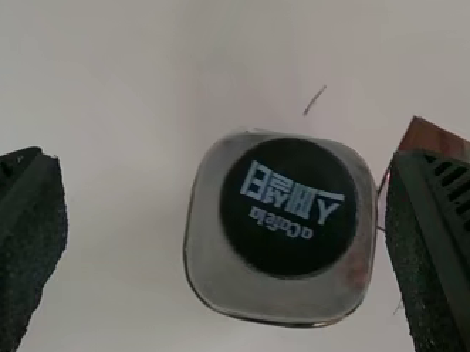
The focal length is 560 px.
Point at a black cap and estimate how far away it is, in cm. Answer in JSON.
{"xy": [288, 196], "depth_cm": 14.5}
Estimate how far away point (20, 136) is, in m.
0.32
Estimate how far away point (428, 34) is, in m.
0.34
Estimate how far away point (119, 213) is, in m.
0.31
